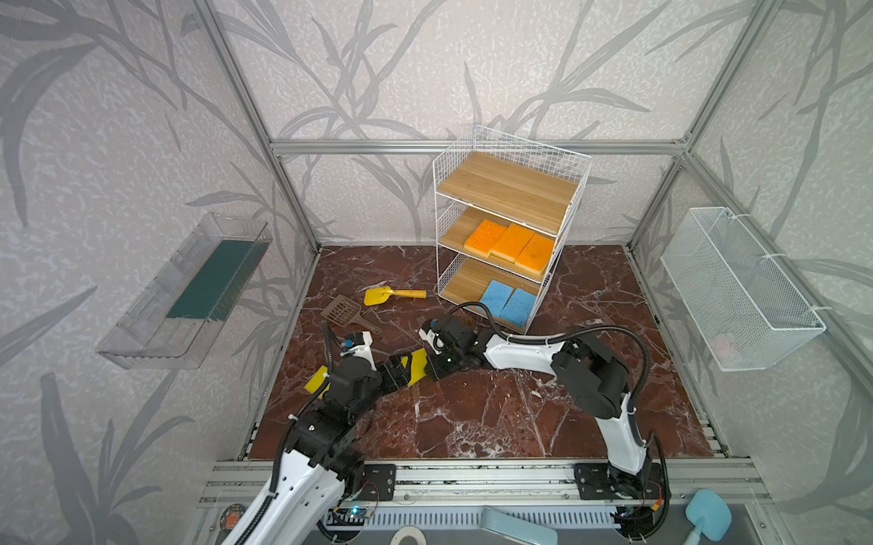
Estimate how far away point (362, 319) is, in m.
1.011
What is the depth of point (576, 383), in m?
0.522
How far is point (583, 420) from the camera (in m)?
0.847
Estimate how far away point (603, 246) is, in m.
1.243
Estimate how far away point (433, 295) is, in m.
1.095
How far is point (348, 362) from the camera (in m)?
0.598
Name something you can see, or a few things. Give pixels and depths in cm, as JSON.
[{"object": "brown slotted litter scoop", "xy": [342, 309], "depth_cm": 105.4}, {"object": "yellow plastic scoop", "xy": [377, 294], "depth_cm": 107.7}]
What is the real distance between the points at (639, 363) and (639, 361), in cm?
0.8
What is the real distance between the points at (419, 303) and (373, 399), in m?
0.458
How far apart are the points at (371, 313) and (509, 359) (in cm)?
55.3
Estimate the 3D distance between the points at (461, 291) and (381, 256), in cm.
33.3
